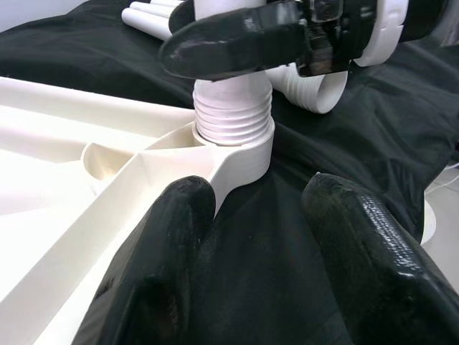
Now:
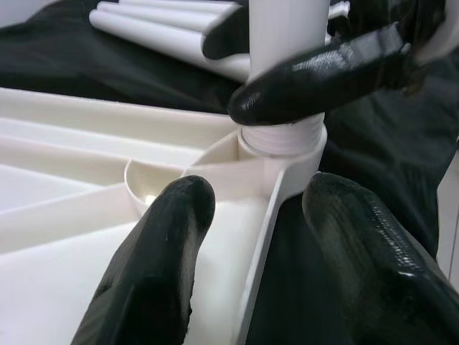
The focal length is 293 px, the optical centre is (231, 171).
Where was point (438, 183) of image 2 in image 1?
[428, 183]
